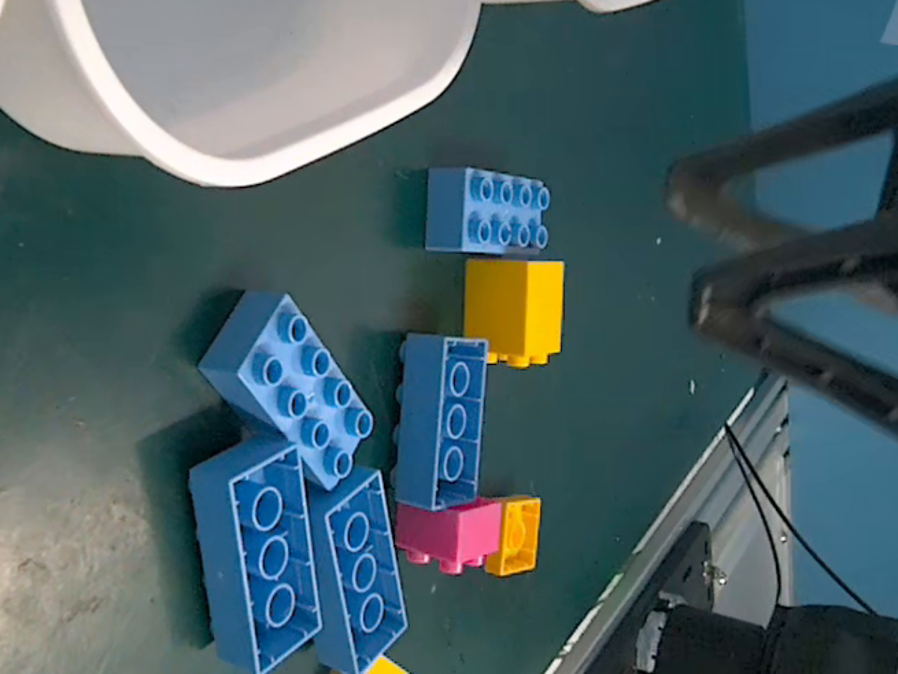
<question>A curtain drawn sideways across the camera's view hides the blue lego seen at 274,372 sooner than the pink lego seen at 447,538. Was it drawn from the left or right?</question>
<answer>left</answer>
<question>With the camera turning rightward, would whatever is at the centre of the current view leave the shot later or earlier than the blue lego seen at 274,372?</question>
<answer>later</answer>
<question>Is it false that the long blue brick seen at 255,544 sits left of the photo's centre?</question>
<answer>no</answer>
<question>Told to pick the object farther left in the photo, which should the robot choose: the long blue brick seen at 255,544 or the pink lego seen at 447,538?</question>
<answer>the long blue brick</answer>
